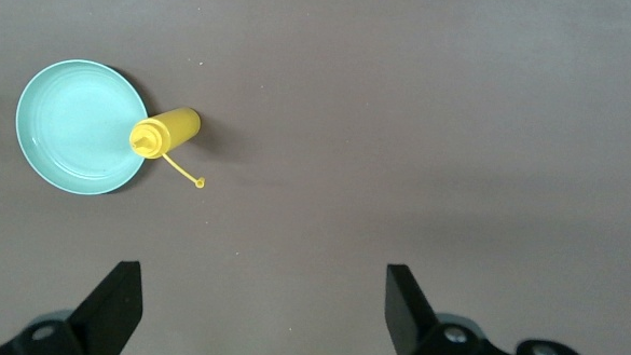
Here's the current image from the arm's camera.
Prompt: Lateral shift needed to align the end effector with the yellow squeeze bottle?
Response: 0.141 metres left.

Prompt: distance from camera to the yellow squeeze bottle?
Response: 0.468 metres.

